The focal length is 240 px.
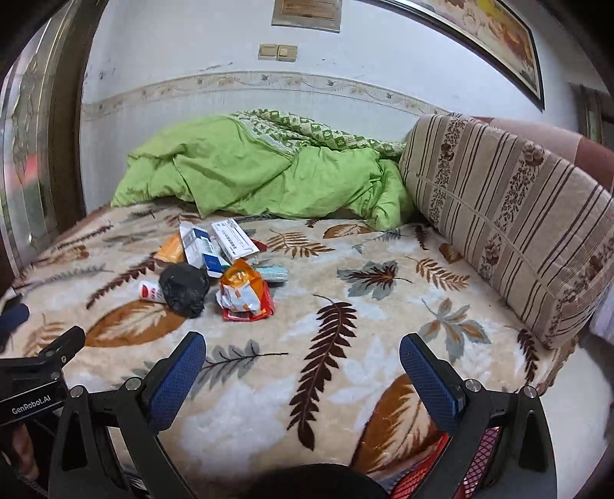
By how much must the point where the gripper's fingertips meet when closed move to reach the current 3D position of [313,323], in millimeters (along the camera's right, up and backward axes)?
(14, -46, -193)

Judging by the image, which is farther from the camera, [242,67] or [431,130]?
[242,67]

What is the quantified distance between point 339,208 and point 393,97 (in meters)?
0.72

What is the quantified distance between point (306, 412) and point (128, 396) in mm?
193

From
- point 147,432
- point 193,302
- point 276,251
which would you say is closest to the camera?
point 147,432

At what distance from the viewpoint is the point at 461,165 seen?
486 millimetres

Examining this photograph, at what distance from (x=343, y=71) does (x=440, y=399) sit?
1212mm

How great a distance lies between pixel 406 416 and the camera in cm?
20.1

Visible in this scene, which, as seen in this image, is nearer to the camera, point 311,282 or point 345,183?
point 311,282

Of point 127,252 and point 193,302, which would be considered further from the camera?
point 127,252

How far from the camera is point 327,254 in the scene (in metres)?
0.52

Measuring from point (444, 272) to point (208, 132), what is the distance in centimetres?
82.6

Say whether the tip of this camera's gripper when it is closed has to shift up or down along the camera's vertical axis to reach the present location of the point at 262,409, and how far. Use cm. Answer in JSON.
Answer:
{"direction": "down", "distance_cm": 10.9}

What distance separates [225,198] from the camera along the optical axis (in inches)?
26.16

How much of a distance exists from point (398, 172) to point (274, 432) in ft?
2.71

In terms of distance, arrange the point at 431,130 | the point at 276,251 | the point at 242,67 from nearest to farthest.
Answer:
the point at 276,251 → the point at 431,130 → the point at 242,67

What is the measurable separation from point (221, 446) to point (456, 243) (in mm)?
700

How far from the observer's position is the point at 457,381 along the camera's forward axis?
66mm

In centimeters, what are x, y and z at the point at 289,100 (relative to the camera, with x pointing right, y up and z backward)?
(-6.1, 72.7, -86.0)

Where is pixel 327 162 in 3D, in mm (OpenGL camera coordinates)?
(83, 350, -752)

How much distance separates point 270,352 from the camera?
26.9 cm

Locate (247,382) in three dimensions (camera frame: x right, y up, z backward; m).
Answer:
(-0.059, -0.127, -0.227)

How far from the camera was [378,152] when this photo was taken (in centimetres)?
79.8

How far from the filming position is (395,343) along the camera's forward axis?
291 millimetres

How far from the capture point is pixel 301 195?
0.72m

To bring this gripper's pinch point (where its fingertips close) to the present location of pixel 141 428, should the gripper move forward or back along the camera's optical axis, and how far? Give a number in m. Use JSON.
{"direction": "back", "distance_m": 0.086}

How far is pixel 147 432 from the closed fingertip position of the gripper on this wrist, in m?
0.10
